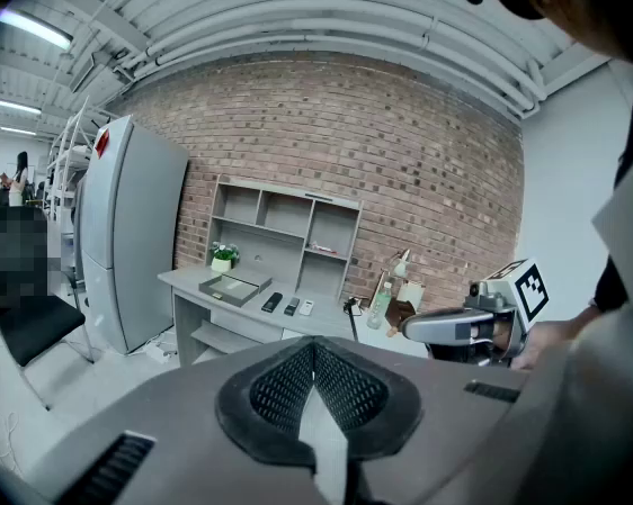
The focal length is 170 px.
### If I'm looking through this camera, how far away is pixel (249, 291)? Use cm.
77.6

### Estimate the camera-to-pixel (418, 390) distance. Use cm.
4.2

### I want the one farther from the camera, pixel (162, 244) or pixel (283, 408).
pixel (162, 244)

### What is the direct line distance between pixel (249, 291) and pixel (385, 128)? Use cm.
129.0

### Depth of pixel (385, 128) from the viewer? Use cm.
94.4

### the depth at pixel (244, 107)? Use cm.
99.0

